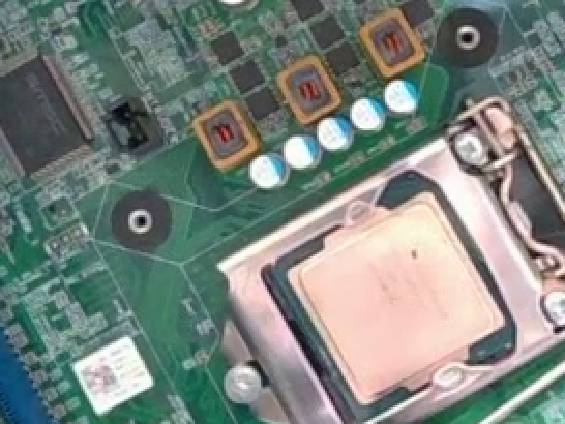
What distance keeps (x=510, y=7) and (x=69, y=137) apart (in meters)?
0.093

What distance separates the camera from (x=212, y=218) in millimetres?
168

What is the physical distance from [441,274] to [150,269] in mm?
59

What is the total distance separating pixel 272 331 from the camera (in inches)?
6.45

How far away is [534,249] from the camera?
15.9 centimetres

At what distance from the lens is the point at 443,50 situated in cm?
16.2

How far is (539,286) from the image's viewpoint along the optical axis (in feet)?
0.522

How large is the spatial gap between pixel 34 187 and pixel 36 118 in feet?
0.046

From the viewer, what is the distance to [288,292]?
164 mm

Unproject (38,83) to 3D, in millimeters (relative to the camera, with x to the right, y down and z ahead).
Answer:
(-49, -26, 169)

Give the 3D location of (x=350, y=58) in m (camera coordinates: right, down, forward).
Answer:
(0.014, -0.031, 0.163)

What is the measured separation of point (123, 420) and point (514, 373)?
0.260ft

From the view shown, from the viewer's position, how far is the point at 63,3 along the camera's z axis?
169mm

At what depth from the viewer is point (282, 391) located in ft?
0.544

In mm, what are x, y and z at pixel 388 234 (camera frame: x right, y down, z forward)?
(21, 4, 159)

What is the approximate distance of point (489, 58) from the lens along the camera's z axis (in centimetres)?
16.1

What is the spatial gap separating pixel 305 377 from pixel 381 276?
2.5 cm

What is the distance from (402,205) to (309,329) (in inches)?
1.20
